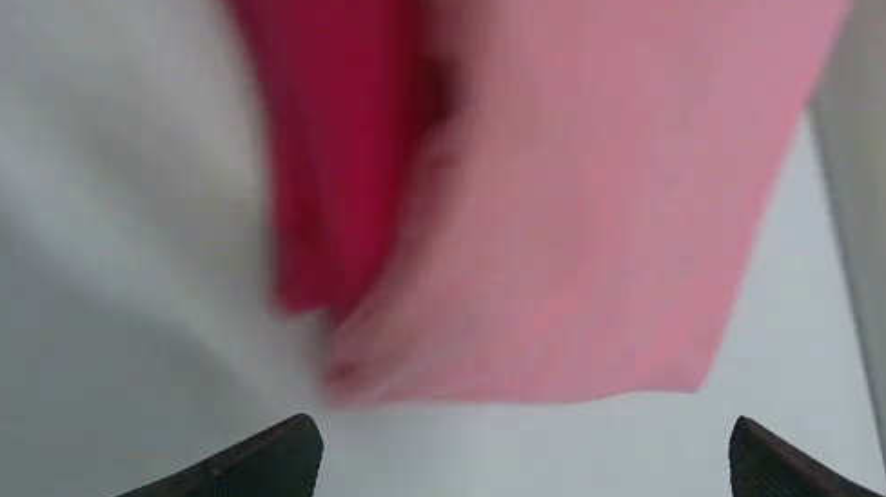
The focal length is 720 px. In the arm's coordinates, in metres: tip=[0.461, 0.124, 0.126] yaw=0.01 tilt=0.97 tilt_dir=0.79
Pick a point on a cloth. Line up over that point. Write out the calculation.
Cloth: at (634, 51)
Spot straight below the gripper: (284, 340)
Offset right in the image ≈ 0.105 m
Offset up in the image ≈ 0.089 m
Image right, in the arm's axes = (cos(yaw), sin(yaw)) = (cos(0.01), sin(0.01)) = (1.000, 0.010)
Image up, in the arm's axes = (-sin(yaw), cos(yaw)) = (-0.010, 1.000)
Move = offset right × image right + offset up × image up = 0.105 × (1.000, 0.010) + 0.089 × (-0.010, 1.000) = (0.104, 0.090) m
New position = tip + move = (0.461, 0.124) + (0.104, 0.090) = (0.565, 0.214) m
Distance to move = √(0.104² + 0.090²) = 0.138 m
Lined up already (within 0.02 m)? 0.138 ≥ 0.02, so no
